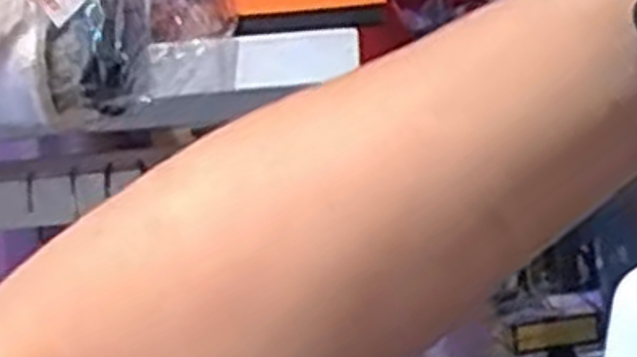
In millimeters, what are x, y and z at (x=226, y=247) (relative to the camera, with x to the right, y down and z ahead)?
(-24, 18, 274)

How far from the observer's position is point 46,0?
19.27 inches

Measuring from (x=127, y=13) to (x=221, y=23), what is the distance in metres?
0.085

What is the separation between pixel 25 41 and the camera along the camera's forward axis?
0.465 meters

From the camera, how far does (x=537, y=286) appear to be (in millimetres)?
2374

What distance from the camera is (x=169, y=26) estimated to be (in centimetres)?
58.8

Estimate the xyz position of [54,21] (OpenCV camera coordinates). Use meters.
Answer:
(-0.123, -0.073, 0.487)

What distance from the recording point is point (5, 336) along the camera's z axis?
0.947ft

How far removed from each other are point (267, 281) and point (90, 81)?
0.797 ft

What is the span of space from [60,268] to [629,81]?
0.521 feet

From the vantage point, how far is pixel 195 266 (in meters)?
0.275

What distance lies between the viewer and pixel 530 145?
0.271 m

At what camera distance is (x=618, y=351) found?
1.396 ft

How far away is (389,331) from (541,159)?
2.45 inches

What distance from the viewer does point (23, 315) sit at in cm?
29.0

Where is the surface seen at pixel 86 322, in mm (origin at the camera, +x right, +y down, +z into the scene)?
(-62, 38, 282)

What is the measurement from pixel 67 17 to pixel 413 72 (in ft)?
0.852
